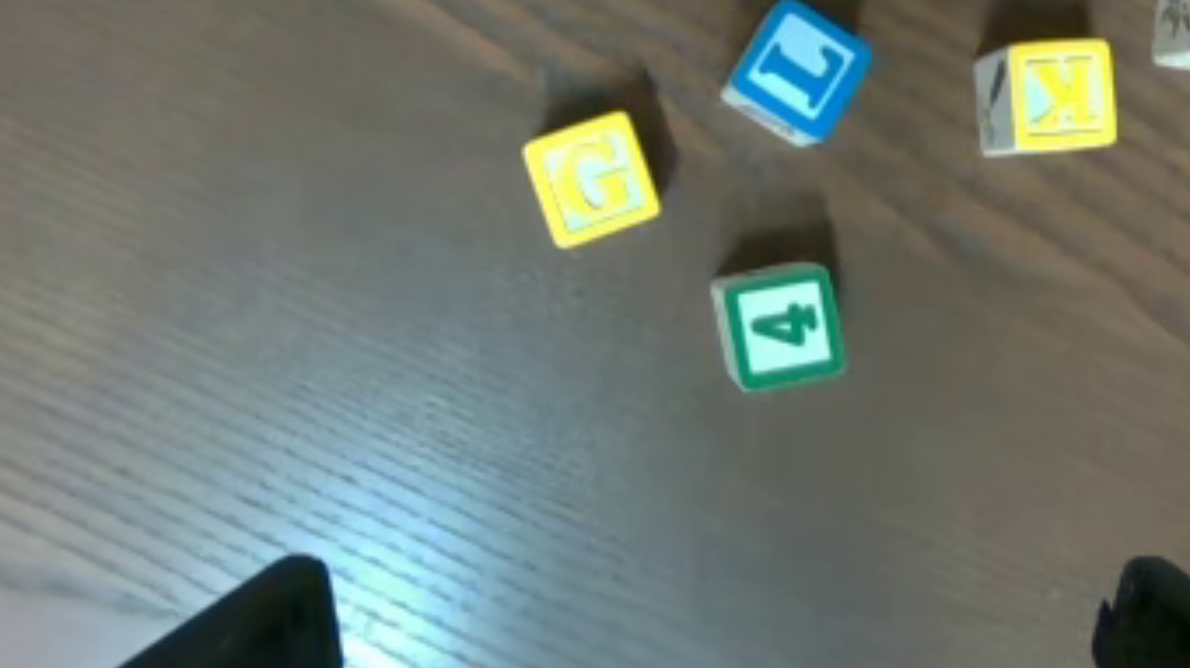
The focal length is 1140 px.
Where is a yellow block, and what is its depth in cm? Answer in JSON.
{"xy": [589, 183], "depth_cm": 30.8}
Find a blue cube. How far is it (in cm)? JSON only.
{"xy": [799, 68], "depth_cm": 31.4}
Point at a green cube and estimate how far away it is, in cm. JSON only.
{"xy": [778, 320], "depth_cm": 31.4}
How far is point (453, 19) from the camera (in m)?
0.33
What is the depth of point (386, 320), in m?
0.33
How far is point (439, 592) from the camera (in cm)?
33.6
